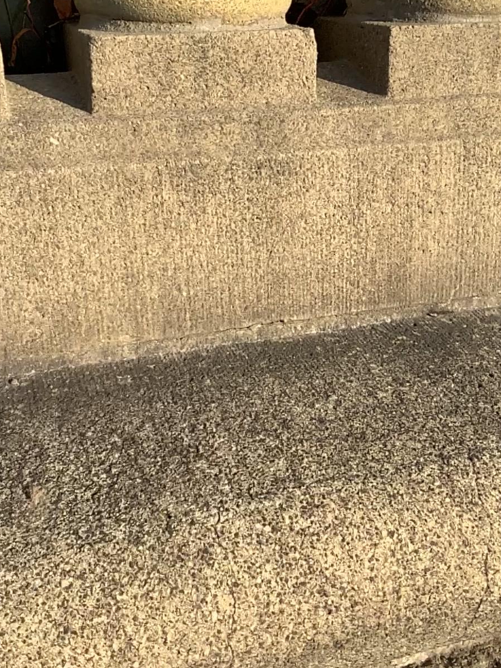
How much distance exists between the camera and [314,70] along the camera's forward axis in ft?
2.66

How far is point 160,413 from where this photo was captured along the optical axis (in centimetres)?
68

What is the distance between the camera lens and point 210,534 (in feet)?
1.90

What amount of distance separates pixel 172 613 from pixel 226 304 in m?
0.29

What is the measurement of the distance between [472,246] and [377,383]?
0.19 m

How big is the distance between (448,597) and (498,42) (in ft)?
1.59

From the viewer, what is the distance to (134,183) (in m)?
0.70

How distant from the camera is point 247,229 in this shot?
2.44ft

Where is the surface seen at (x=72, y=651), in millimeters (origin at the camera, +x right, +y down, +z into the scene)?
(-105, 187, 541)

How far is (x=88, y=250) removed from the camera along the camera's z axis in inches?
27.8

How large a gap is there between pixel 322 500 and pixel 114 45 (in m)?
0.38

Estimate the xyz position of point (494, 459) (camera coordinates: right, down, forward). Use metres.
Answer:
(0.17, 0.09, 0.64)

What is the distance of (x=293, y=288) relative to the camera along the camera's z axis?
78cm

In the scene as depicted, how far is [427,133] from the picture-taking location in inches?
30.2

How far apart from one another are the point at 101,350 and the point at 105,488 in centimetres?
17

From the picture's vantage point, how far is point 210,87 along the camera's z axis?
72 cm

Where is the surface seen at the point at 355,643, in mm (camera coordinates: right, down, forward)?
(71, 206, 606)
